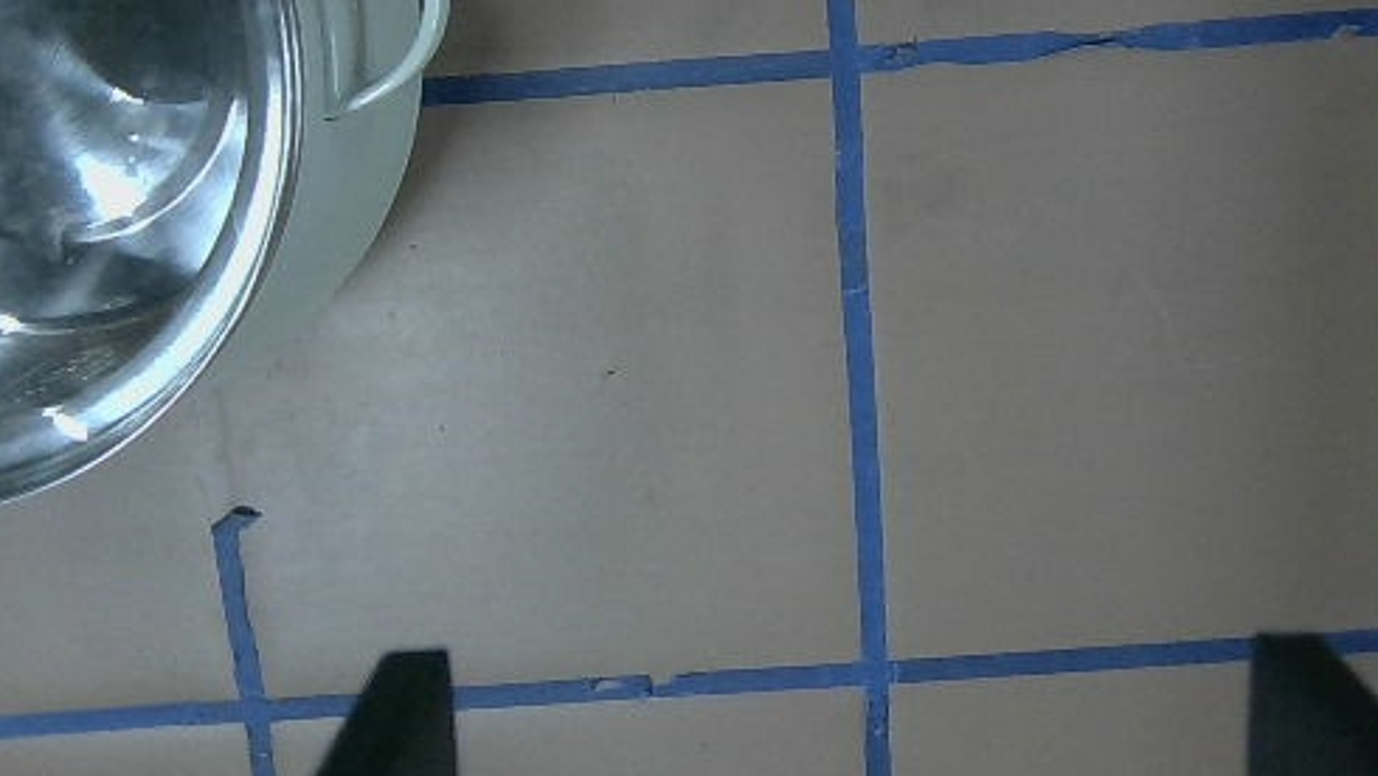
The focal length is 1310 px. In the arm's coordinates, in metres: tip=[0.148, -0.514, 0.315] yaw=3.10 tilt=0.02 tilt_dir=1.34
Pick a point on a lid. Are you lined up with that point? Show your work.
Lid: at (68, 66)
Spot straight below the gripper: (783, 246)
Offset right in the image ≈ -0.231 m
Offset up in the image ≈ 0.072 m
Image right, in the arm's axes = (cos(yaw), sin(yaw)) = (cos(3.10), sin(3.10)) = (-0.999, 0.042)
Image up, in the arm's axes = (-sin(yaw), cos(yaw)) = (-0.042, -0.999)
Move = offset right * image right + offset up * image up = -0.231 * (-0.999, 0.042) + 0.072 * (-0.042, -0.999) = (0.228, -0.082) m
Goal = tip + move = (0.148, -0.514) + (0.228, -0.082) = (0.376, -0.596) m
Length of the move = sqrt(0.228^2 + (-0.082)^2) = 0.242 m
Lined up (within 0.02 m)? 0.242 >= 0.02, so no
